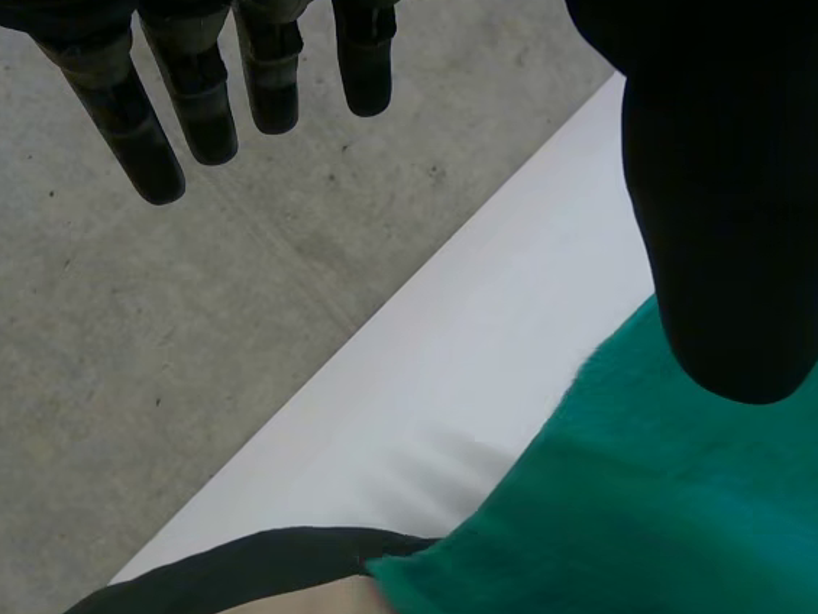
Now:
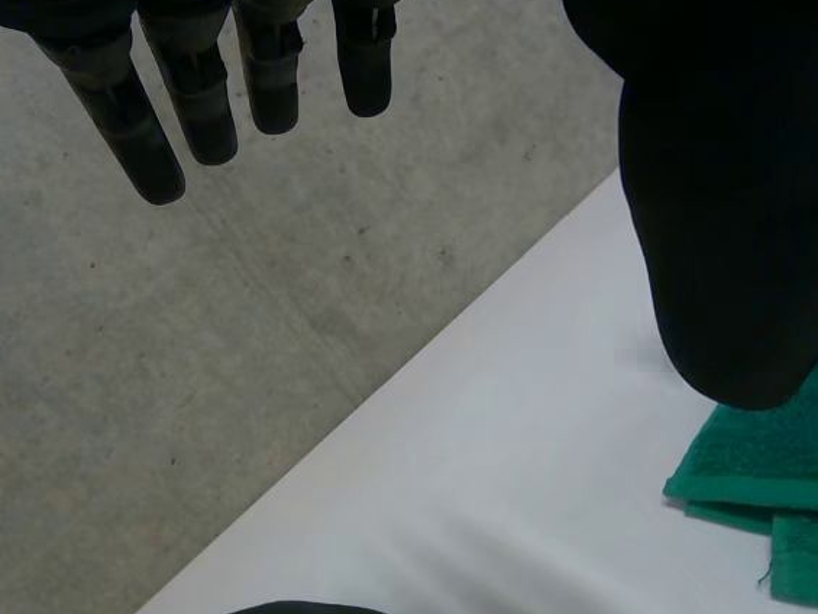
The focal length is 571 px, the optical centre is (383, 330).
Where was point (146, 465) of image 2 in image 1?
[130, 407]
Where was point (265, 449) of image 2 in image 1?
[256, 385]
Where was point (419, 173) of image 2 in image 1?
[403, 81]
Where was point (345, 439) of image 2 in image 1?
[339, 369]
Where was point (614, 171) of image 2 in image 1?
[613, 75]
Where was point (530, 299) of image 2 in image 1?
[530, 208]
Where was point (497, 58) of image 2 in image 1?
out of view
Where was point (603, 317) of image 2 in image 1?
[613, 213]
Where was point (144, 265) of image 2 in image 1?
[109, 192]
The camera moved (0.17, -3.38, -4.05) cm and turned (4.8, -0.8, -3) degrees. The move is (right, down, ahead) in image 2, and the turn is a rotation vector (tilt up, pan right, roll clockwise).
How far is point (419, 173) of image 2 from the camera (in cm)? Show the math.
Same point in image 1: (403, 81)
Lens distortion: small
With the camera's turn undone = (403, 81) rotated by (-4.8, 0.8, 3) degrees = (422, 137)
Disparity in y = 137 - 173 = -36 px
Pixels from centre = 137 - 330 = -193 px
Depth = (focal length × move down - pixels from centre × move ahead) / disparity = (571 × (-3.38) - (-193) × (-4.05)) / (-36) = (-1929.98 - 781.65) / (-36) = -2711.63 / (-36) = 75.3 cm
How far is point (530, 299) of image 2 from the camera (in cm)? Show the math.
Same point in image 1: (530, 208)
Lens distortion: small
With the camera's turn undone = (530, 208) rotated by (-4.8, 0.8, 3) degrees = (541, 265)
Disparity in y = 265 - 299 = -34 px
Pixels from centre = 265 - 330 = -65 px
Depth = (focal length × move down - pixels from centre × move ahead) / disparity = (571 × (-3.38) - (-65) × (-4.05)) / (-34) = (-1929.98 - 263.25) / (-34) = -2193.23 / (-34) = 64.5 cm
